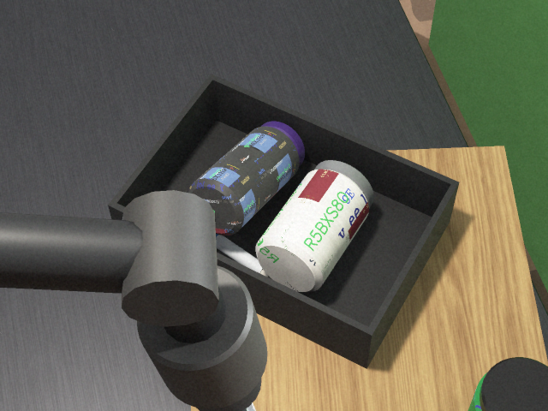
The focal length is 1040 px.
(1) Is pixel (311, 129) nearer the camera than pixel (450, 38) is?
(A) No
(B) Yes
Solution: (B)
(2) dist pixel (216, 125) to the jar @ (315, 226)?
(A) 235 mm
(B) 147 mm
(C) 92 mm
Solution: (A)
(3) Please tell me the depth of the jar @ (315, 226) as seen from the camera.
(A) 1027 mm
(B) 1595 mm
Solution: (A)
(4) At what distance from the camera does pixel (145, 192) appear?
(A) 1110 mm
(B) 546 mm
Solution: (A)
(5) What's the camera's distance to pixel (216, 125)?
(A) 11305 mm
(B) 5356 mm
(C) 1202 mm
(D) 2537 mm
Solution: (C)
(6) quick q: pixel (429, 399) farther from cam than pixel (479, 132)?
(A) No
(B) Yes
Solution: (A)
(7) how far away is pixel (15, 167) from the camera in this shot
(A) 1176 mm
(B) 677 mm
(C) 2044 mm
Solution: (A)
